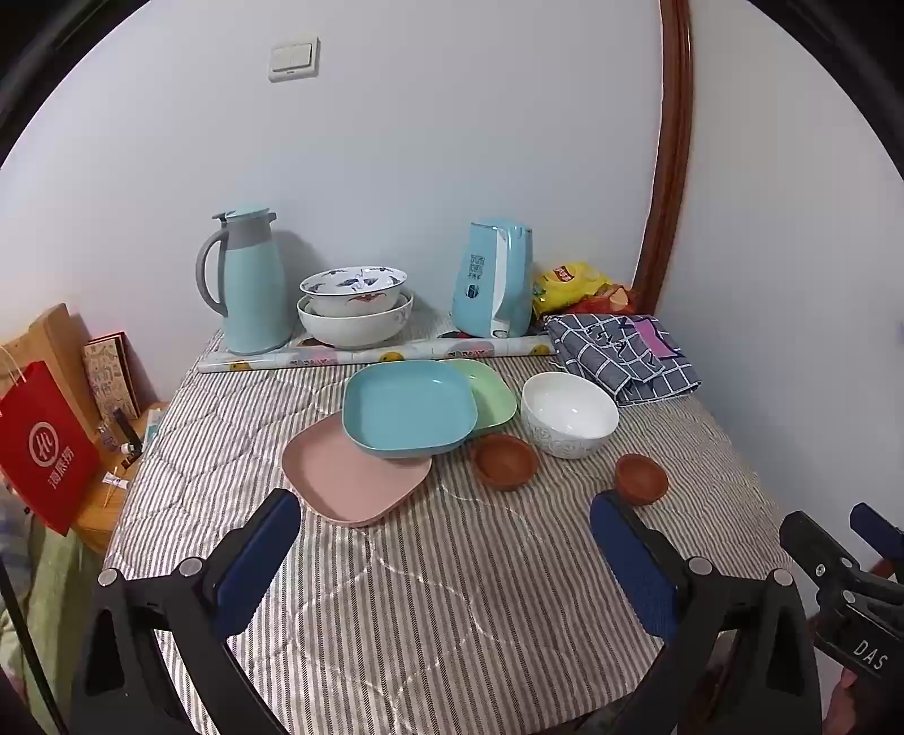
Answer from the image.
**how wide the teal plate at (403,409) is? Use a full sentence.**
The true width of the teal plate at (403,409) is 14.4 centimetres.

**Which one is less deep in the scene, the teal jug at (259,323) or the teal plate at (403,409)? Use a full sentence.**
Depth-wise, of the teal jug at (259,323) and the teal plate at (403,409), the nearer is the teal plate.

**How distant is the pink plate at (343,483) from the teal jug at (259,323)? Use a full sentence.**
Measured in 3D, the distance from the teal jug at (259,323) to the pink plate at (343,483) is 33.1 centimetres.

